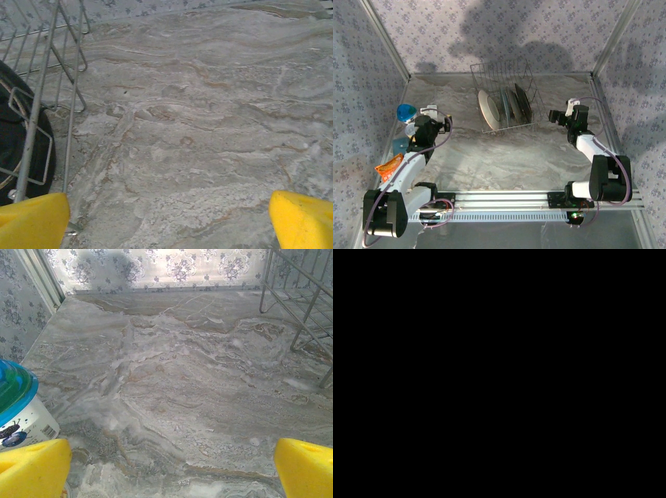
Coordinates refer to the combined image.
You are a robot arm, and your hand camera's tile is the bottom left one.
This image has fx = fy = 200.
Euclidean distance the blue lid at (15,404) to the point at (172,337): 25.4 cm
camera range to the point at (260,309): 39.0 cm
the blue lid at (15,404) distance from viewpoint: 18.0 cm
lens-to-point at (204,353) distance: 33.8 cm
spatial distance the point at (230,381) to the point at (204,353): 6.6 cm
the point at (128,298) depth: 45.7 cm
